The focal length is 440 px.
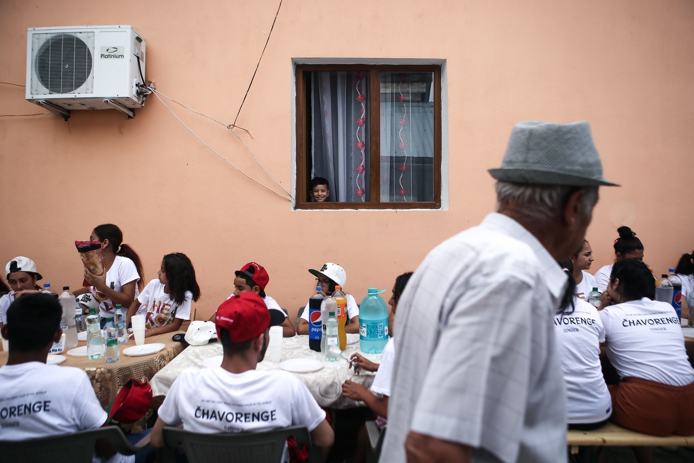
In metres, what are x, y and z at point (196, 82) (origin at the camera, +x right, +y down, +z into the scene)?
(-1.58, -1.57, 4.68)

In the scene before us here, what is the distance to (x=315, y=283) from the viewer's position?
4594 millimetres

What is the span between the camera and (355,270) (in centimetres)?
469

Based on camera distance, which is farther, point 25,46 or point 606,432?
point 25,46

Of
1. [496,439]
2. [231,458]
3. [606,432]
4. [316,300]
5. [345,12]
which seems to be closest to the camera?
[496,439]

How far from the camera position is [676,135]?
15.8 ft

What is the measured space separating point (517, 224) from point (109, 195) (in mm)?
4690

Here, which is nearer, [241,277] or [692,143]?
[241,277]

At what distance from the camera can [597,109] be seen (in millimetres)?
4773

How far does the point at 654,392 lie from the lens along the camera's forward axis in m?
2.62

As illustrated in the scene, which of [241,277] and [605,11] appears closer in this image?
[241,277]

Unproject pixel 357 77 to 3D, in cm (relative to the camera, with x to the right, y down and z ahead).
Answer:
(12, -174, 501)

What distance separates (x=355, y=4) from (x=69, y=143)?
3.35 meters

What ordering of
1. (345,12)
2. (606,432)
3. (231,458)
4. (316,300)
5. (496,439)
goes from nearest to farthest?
(496,439) < (231,458) < (606,432) < (316,300) < (345,12)

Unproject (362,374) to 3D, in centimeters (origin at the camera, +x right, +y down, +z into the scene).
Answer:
(10, 88, 274)

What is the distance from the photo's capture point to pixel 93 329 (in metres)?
3.11

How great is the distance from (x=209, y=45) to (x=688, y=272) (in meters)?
5.54

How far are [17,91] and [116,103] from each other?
3.93 ft

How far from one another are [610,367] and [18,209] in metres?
5.83

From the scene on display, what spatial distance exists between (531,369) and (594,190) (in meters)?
0.45

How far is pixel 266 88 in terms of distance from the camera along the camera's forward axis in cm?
466

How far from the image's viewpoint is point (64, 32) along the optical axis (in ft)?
14.4

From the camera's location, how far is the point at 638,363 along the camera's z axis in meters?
2.75
